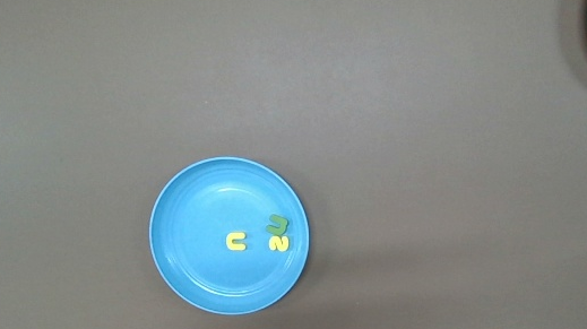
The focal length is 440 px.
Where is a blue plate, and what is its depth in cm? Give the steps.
Pixel: (230, 224)
Opposite edges: (149, 235), (308, 235)
Size in pixels = 308 - 149 = 159 px
True size ≈ 19.7 cm
Distance from the camera = focal length * true size / size in pixels = 440 * 19.7 / 159 = 54.5 cm
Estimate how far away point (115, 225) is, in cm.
56.8
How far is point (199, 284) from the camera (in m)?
0.565
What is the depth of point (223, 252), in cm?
56.2
